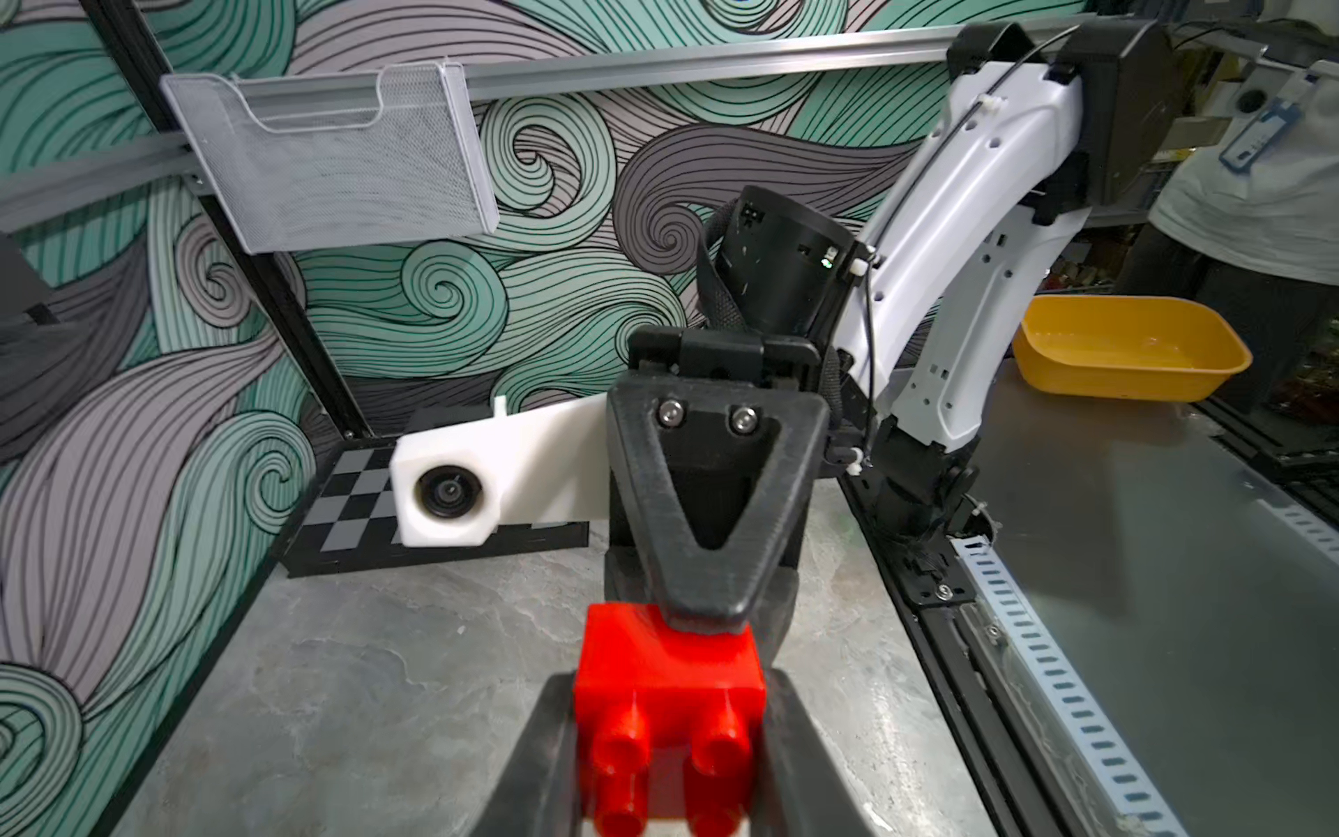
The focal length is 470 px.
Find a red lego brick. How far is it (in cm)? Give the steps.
Pixel: (671, 692)
Endpoints: (577, 720), (761, 720)
Span in the image = 761 - 577 = 184 px
Real span ≈ 3.0 cm
Distance = focal length · real span / span in the image = 470 · 3.0 / 184 = 7.7 cm
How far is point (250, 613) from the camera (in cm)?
51.9
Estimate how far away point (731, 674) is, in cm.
7.9
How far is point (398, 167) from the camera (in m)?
0.487
